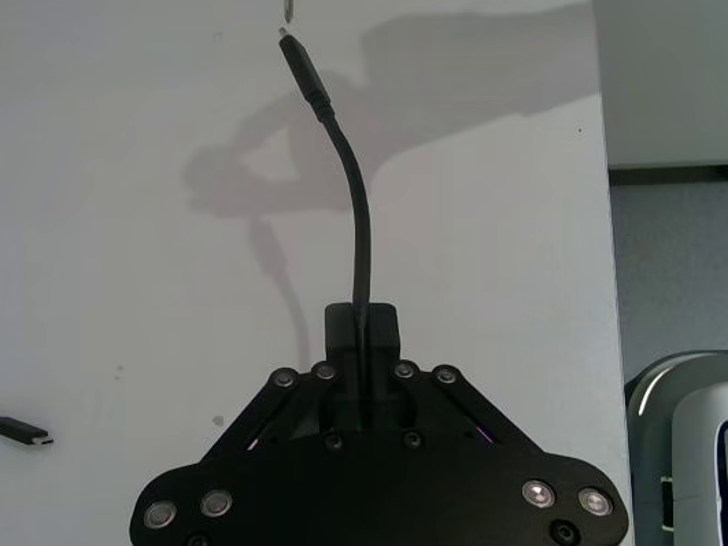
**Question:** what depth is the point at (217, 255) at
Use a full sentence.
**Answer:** The point at (217, 255) has a depth from the camera of 275 mm.

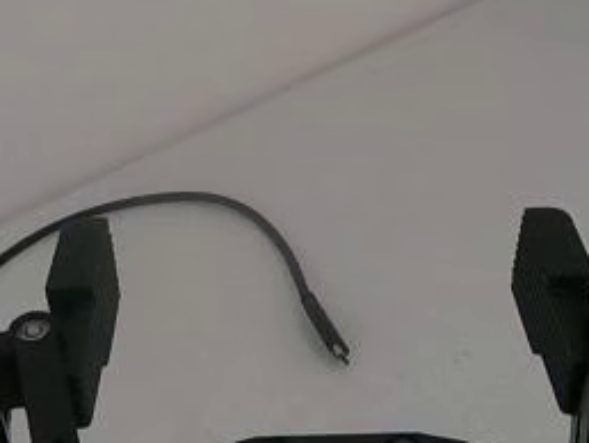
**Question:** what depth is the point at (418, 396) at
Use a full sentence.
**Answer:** The point at (418, 396) has a depth from the camera of 327 mm.

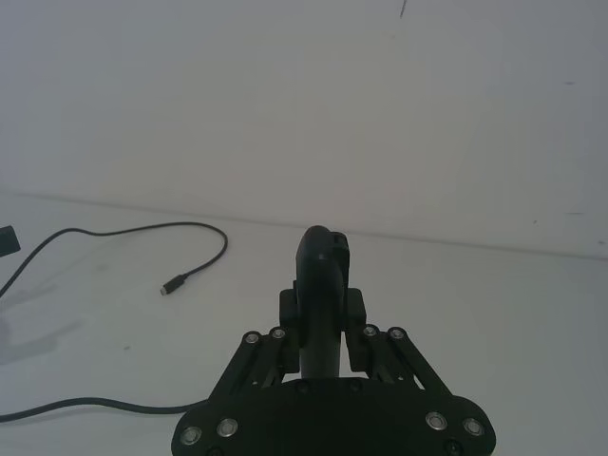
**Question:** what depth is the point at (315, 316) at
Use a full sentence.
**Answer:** The point at (315, 316) has a depth from the camera of 152 mm.

